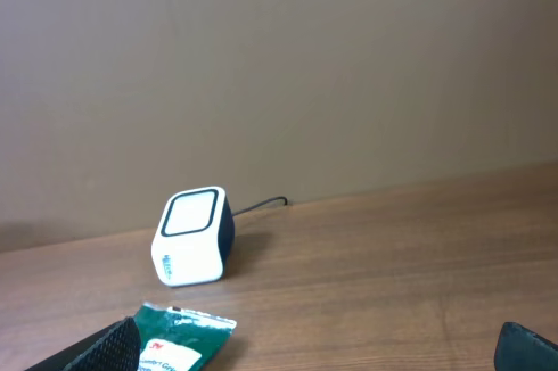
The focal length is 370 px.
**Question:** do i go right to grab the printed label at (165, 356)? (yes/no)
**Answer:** no

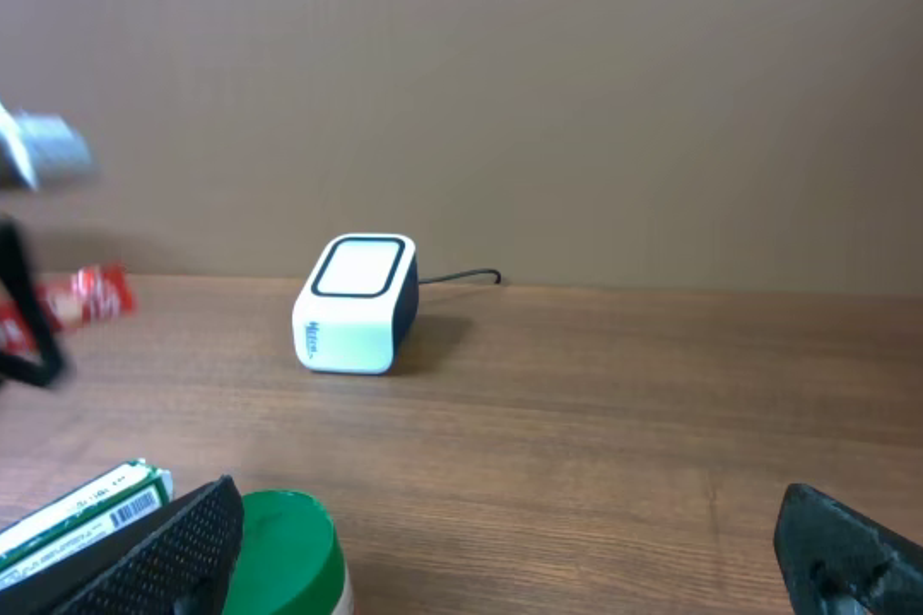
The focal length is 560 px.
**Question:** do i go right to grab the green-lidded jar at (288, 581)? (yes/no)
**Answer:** no

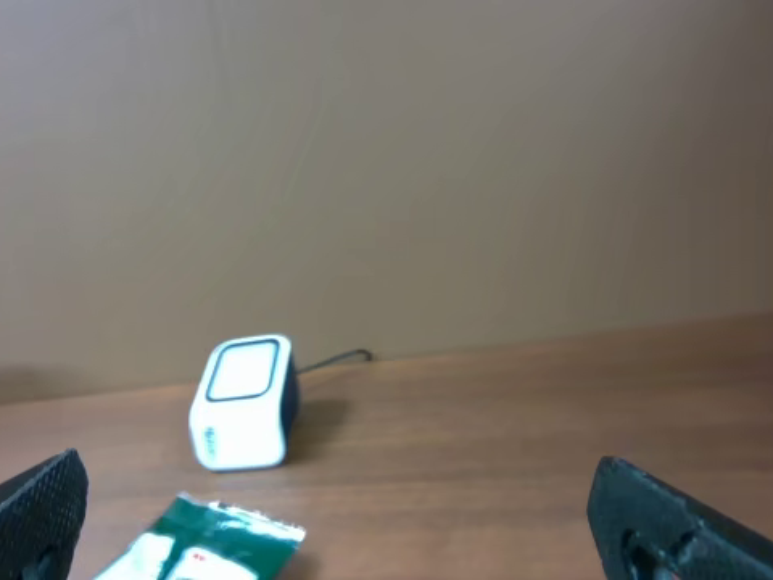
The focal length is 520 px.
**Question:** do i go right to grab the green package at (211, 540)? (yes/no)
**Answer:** no

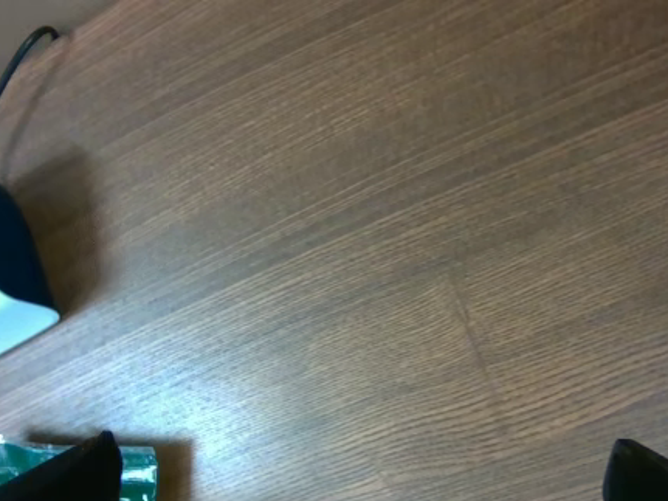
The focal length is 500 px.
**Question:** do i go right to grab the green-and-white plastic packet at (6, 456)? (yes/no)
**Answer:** no

